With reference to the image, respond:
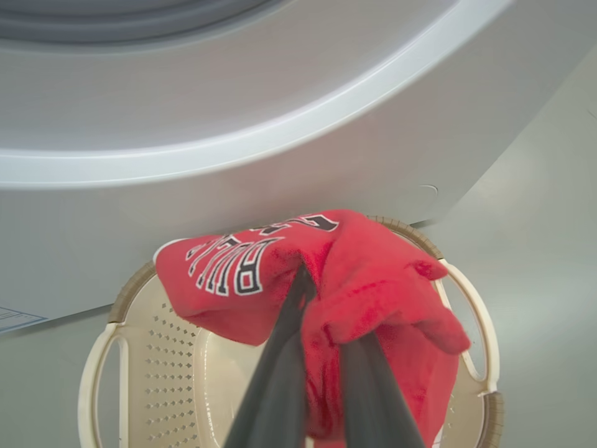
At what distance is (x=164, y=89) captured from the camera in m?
0.155

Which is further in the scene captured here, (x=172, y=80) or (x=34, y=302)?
(x=34, y=302)

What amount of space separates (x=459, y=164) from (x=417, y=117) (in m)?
0.115

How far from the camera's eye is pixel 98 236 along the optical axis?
0.219 meters

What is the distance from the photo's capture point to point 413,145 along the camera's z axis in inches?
9.07

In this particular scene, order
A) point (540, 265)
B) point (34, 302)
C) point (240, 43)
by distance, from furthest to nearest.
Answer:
point (540, 265)
point (34, 302)
point (240, 43)

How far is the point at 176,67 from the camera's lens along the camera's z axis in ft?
0.482

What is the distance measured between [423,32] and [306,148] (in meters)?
0.092

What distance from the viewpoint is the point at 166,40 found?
13.4 cm

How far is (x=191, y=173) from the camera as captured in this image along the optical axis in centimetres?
19.1

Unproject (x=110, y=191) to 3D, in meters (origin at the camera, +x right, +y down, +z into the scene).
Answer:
(-0.110, -0.019, 0.185)

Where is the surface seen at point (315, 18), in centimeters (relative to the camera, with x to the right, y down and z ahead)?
(0.8, -9.8, 14.3)

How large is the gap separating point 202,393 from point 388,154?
11.26 inches

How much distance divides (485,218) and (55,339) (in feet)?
1.827

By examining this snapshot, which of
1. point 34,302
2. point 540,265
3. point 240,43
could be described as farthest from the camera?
point 540,265

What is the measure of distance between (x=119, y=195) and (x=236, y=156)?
73 mm

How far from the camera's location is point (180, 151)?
0.615 feet

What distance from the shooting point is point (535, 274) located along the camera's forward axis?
0.393 meters

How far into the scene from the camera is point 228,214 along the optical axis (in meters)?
0.243

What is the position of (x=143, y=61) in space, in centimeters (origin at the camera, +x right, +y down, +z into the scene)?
(-7.0, -7.4, 14.0)

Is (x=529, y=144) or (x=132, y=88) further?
(x=529, y=144)

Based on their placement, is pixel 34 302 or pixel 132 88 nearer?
pixel 132 88

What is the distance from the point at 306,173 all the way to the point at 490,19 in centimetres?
13.8
